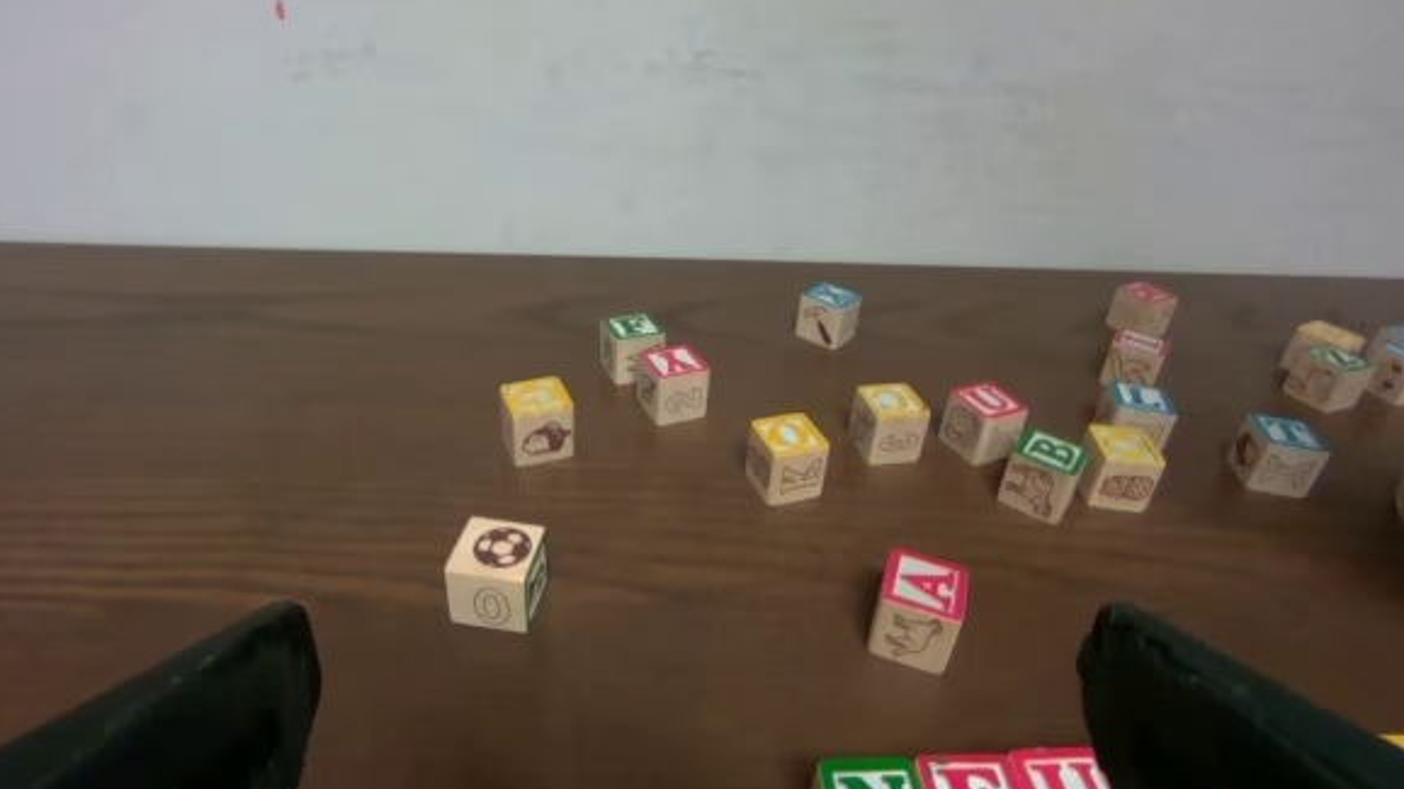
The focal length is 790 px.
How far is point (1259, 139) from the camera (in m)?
0.627
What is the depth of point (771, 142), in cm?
59.3
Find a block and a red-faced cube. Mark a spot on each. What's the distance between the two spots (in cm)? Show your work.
Block: at (496, 566), depth ≈ 28.8 cm
Red-faced cube: at (987, 416), depth ≈ 40.0 cm
Difference across the image ≈ 22.6 cm
Depth difference = 40.0 - 28.8 = 11.2 cm
Straight-line distance = √(difference across the image² + depth difference²) = √(22.6² + 11.2²) = 25.2 cm
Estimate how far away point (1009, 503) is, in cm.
38.7
